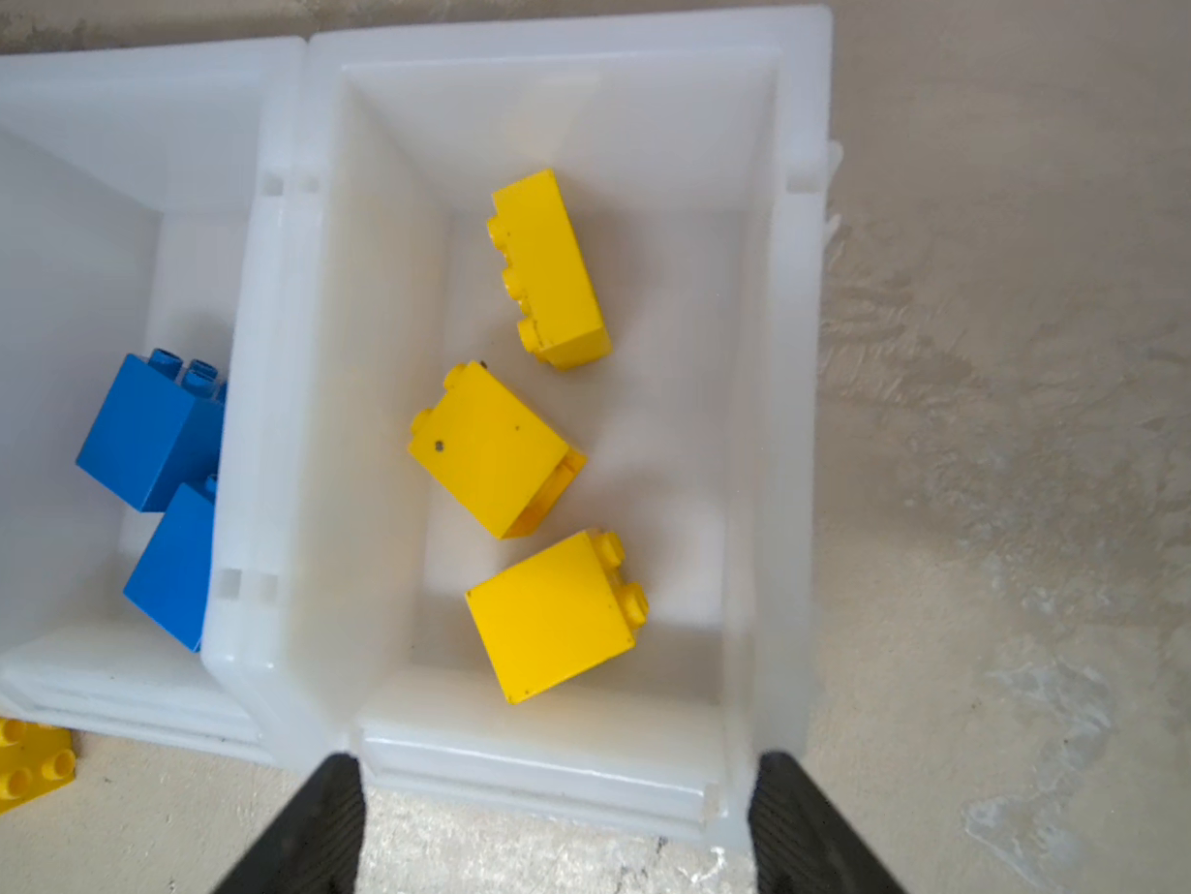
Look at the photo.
> Estimate the bigger yellow square brick located at <559, 615>'s real width, not how big it looks in the image. Tell me briefly.
Best guess: 1.6 in.
> Need to know the nearer one: the small blue lego located at <152, 446> or the bigger yellow square brick located at <559, 615>. Answer in a sentence.
The bigger yellow square brick is the nearer one.
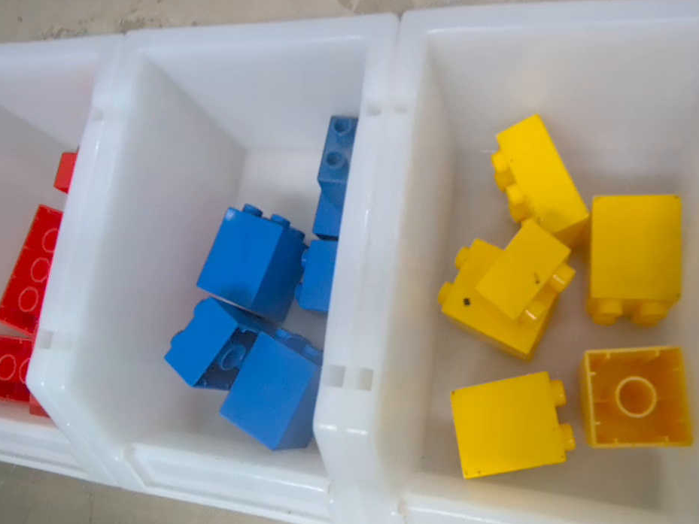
> Estimate the yellow brick located at <509, 431>'s real width, not how big it looks in the image. Tell me briefly.
Best guess: 1.5 in.
> Need to know the nearer one: the red lego located at <22, 299> or the blue brick located at <268, 406>. Answer in a sentence.
The blue brick is the nearer one.
